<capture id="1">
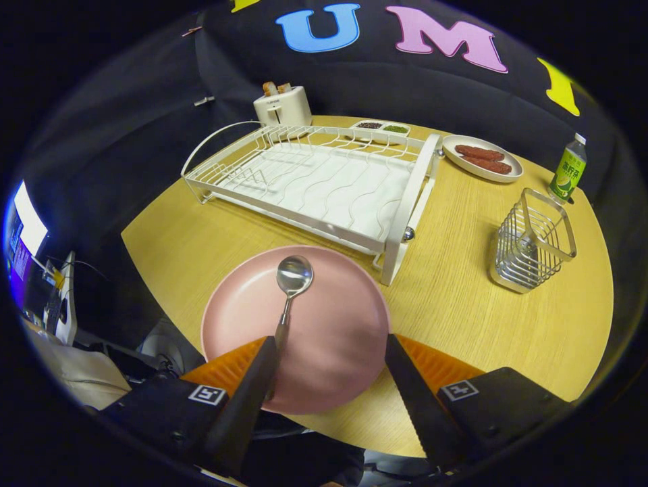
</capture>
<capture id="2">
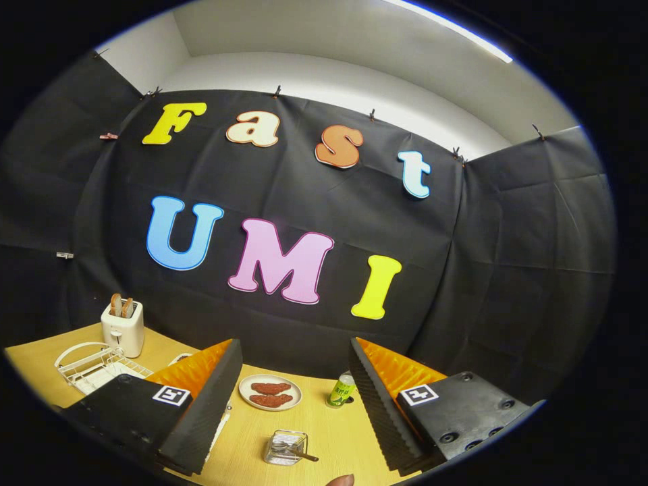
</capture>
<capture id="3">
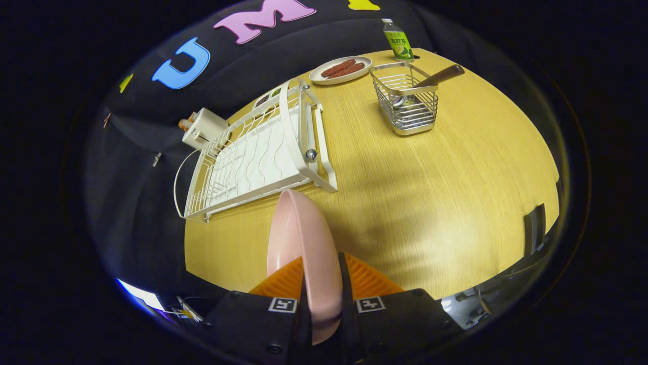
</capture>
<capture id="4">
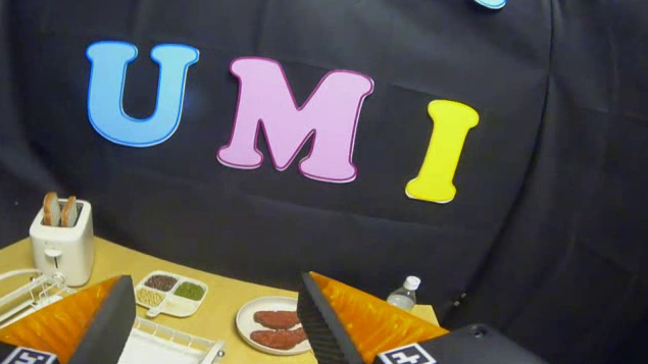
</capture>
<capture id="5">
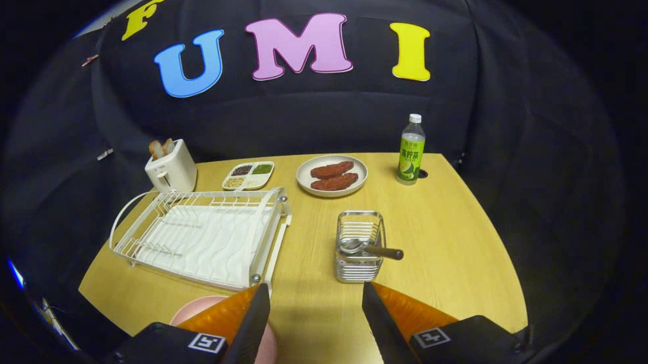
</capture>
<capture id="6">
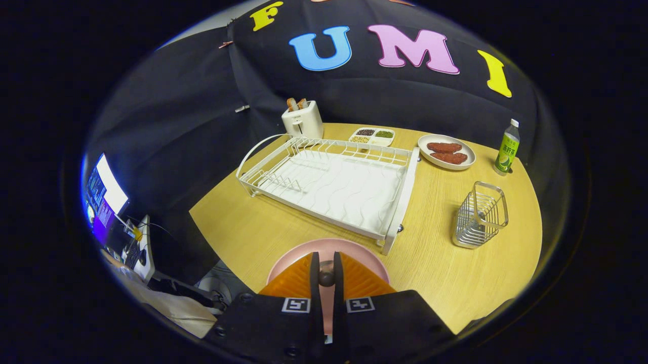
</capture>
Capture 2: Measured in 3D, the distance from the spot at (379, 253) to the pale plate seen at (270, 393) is 0.723m.
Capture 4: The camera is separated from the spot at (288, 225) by 0.867m.
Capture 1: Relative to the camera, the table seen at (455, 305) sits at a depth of 0.205m.
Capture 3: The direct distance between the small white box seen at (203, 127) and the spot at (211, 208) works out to 0.343m.
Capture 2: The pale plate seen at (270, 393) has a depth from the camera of 0.511m.
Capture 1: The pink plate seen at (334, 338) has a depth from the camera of 0.198m.
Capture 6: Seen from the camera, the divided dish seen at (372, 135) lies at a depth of 0.569m.
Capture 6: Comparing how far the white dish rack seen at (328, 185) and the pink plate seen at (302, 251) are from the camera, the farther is the white dish rack.
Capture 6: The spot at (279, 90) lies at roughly 0.777m from the camera.
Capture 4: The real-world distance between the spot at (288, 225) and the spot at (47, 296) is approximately 0.619m.
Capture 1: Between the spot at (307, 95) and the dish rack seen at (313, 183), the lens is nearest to the dish rack seen at (313, 183).
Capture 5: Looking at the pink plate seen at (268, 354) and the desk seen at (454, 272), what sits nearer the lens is the pink plate.
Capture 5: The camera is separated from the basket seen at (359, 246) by 0.338m.
